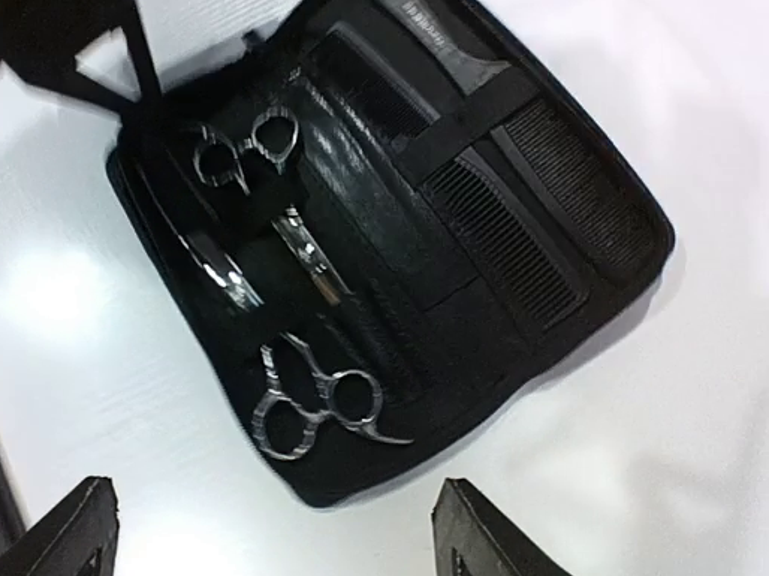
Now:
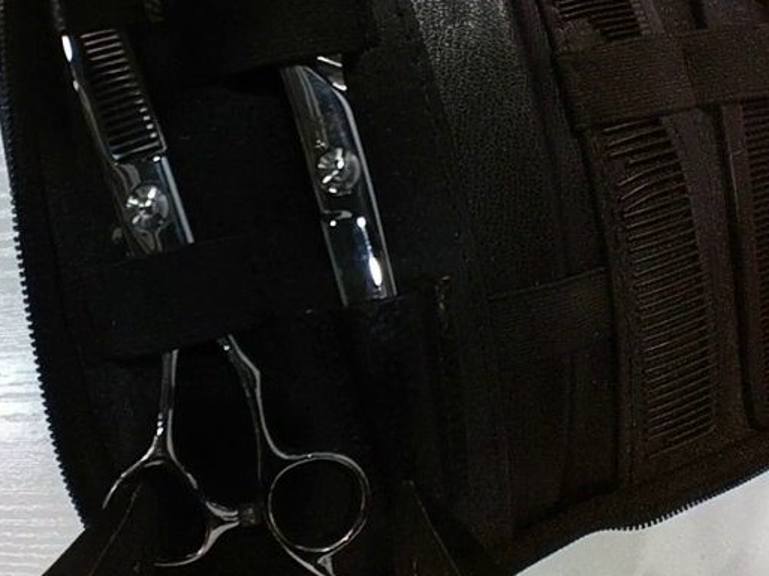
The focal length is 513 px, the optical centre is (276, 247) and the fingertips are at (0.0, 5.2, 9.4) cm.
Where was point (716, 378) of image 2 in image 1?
[560, 267]
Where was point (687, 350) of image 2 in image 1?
[529, 260]
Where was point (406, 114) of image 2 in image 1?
[331, 218]
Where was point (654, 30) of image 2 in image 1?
[435, 118]
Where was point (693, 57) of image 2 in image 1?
[463, 118]
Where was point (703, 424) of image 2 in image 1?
[568, 297]
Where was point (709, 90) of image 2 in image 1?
[479, 128]
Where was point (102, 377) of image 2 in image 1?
[241, 372]
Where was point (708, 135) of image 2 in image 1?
[488, 150]
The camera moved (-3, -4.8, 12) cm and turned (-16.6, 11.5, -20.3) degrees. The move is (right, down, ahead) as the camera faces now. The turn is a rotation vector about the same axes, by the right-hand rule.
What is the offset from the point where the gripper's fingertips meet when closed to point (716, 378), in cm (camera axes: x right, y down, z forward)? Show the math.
Same point in image 1: (560, 267)
Lens distortion: too large to triangulate
Depth by eye ≈ 9.2 cm
Right of the camera ≈ 11.0 cm
Down from the camera ≈ 3.3 cm
From the fingertips = (right, down, depth) - fingertips = (11.0, 3.3, 9.2) - (0.0, 5.2, 9.4) = (11.0, -1.9, -0.2) cm
Is that point where the fingertips would close? no
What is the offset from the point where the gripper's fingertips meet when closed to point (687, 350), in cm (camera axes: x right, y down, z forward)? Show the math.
Same point in image 1: (529, 260)
Lens distortion: too large to triangulate
Depth by eye ≈ 9.4 cm
Right of the camera ≈ 9.9 cm
Down from the camera ≈ 2.5 cm
From the fingertips = (right, down, depth) - fingertips = (9.9, 2.5, 9.4) - (0.0, 5.2, 9.4) = (9.9, -2.7, 0.0) cm
Is that point where the fingertips would close? no
